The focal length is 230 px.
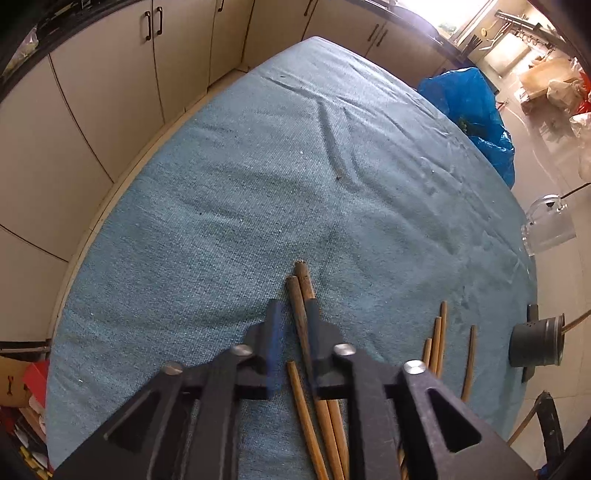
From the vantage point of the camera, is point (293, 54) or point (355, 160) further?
point (293, 54)

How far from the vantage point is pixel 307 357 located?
0.424 ft

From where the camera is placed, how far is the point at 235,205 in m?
0.144

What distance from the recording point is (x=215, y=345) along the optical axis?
0.117 meters

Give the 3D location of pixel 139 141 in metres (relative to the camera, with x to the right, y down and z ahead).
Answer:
(-0.693, -0.478, 0.768)

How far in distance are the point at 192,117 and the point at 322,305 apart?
17.8 centimetres

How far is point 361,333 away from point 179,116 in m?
1.299

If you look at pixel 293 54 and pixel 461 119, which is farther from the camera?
pixel 461 119

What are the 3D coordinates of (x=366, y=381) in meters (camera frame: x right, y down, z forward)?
(0.024, 0.043, 0.061)

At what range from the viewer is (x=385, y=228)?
0.176m

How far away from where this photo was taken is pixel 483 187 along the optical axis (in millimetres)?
278

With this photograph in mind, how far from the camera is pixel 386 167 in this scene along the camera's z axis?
0.658ft

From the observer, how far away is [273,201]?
154mm

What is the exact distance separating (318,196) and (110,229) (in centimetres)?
14.9

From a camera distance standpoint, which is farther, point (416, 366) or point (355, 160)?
point (355, 160)

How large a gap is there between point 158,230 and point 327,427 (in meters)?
0.167

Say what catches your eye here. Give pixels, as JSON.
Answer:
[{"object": "dark-tipped chopstick", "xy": [299, 307]}]

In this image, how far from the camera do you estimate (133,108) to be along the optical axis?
599 mm
